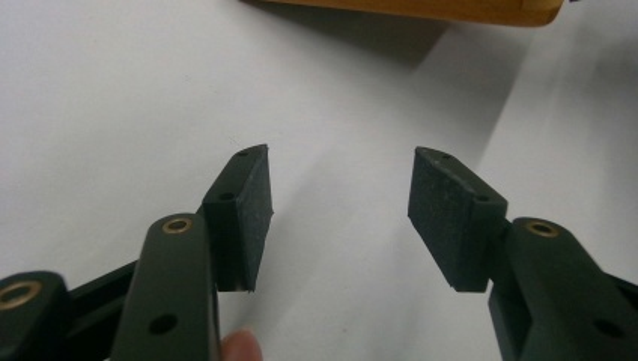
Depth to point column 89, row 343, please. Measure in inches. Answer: About 2.4in
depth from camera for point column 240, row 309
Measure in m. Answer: About 0.115m
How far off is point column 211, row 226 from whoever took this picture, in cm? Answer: About 7.7cm
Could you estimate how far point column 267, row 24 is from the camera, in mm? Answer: About 193mm
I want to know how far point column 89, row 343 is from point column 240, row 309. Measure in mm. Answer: About 58mm
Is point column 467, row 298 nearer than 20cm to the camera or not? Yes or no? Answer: Yes
